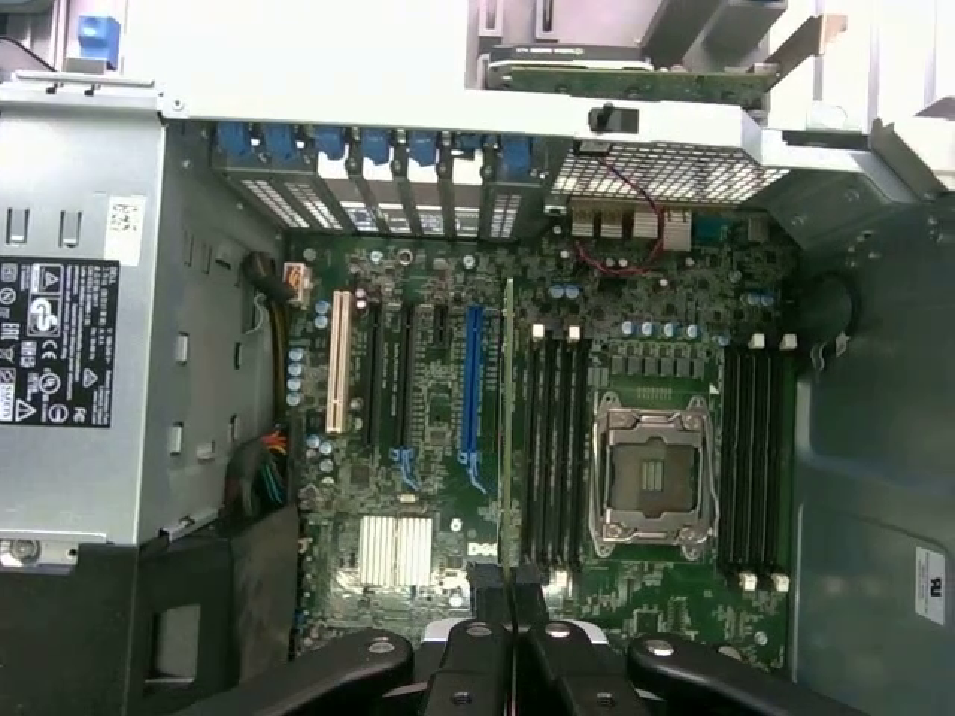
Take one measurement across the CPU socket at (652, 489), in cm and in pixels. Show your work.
True size ≈ 8.4 cm
Opposite edges: (650, 544), (656, 408)
Size in the image = √((656 - 650)² + (544 - 408)²) = 136 px
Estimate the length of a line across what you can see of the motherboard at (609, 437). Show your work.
True size ≈ 31.2 cm
Opposite edges: (290, 430), (790, 441)
Size in the image = √((790 - 290)² + (441 - 430)²) = 500 px
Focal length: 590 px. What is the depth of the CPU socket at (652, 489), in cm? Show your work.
Depth = focal length · true size / size in the image = 590 · 8.4 / 136 = 36.4 cm
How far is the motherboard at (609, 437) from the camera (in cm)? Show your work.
Depth = focal length · true size / size in the image = 590 · 31.2 / 500 = 36.8 cm
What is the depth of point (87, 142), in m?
0.223
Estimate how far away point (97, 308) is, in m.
0.222
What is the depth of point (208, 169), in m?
0.261
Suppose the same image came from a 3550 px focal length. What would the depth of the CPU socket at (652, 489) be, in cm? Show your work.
Depth = focal length · true size / size in the image = 3550 · 8.4 / 136 = 219.3 cm
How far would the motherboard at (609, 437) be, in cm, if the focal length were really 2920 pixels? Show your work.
Depth = focal length · true size / size in the image = 2920 · 31.2 / 500 = 182.2 cm
